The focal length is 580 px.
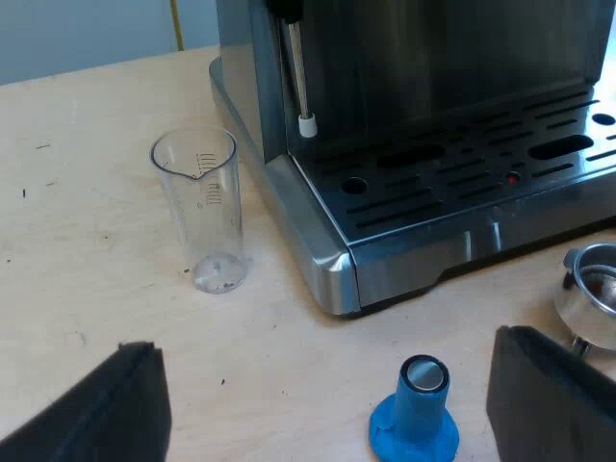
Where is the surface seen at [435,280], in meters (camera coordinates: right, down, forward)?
(0.083, 0.024, 0.407)

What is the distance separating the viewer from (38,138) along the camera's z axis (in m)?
0.574

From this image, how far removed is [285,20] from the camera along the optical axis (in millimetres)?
374

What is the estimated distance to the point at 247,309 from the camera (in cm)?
41.6

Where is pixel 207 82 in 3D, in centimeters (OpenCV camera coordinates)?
(-12.0, -18.0, 64.6)

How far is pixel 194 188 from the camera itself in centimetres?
34.9

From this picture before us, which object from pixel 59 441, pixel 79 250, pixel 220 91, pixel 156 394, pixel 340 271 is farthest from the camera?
pixel 220 91

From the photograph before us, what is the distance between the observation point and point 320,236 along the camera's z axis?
38.9cm

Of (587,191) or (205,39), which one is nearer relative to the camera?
(587,191)

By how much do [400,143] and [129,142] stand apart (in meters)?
0.269

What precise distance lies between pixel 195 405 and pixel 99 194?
0.235m

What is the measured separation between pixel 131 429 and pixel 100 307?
0.347m

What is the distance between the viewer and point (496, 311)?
412mm

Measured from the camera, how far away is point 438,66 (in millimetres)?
456

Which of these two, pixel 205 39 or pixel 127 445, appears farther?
pixel 205 39

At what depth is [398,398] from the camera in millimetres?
322

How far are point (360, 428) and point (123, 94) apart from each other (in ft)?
1.490

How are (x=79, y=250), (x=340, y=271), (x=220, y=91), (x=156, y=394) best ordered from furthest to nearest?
1. (x=220, y=91)
2. (x=79, y=250)
3. (x=340, y=271)
4. (x=156, y=394)

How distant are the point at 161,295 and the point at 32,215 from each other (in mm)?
155

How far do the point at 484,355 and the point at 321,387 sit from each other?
0.110 metres

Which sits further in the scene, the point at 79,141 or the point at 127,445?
the point at 79,141

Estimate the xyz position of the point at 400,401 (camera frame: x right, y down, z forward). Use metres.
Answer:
(0.047, 0.086, 0.321)

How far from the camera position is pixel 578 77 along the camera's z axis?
52.0cm
